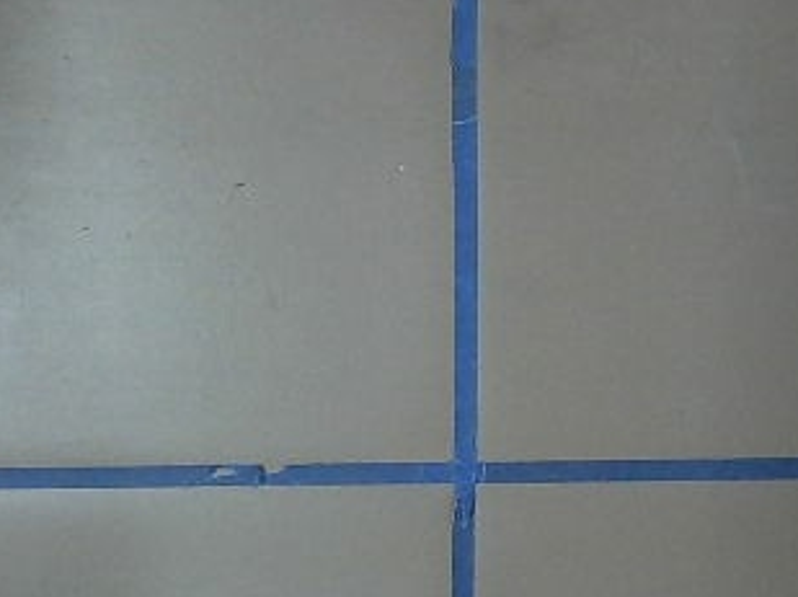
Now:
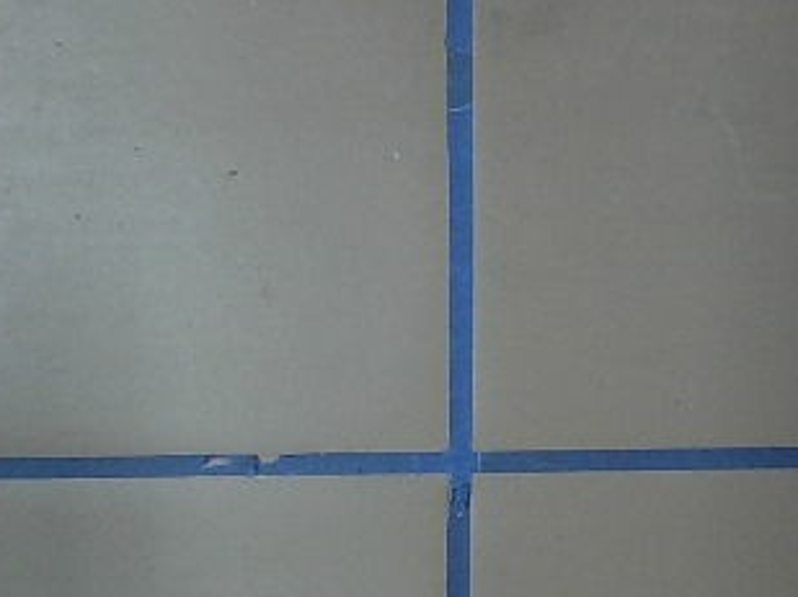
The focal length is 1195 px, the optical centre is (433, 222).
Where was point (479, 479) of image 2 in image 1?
[483, 489]
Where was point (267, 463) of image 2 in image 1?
[272, 474]
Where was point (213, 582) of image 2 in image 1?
[218, 593]
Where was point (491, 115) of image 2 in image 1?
[496, 127]
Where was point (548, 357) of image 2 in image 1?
[553, 368]
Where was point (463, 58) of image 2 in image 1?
[468, 71]
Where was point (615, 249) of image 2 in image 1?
[619, 260]
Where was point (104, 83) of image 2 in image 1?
[112, 96]
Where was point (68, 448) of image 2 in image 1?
[75, 458]
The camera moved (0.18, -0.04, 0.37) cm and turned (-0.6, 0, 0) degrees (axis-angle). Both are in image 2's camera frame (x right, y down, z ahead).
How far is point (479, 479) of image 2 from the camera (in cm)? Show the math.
In image 1: (483, 489)
Lens distortion: small
With the camera's turn undone = (483, 489) rotated by (0.6, 0, 0) degrees = (483, 476)
Disparity in x = 483 - 479 = 4 px, too small to triangulate
Depth ≈ 52.7 cm
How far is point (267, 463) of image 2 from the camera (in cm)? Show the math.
In image 1: (272, 474)
Lens distortion: small
With the camera's turn undone = (272, 474) rotated by (0.6, 0, 0) degrees = (272, 461)
Disparity in x = 272 - 267 = 5 px, too small to triangulate
Depth ≈ 52.4 cm
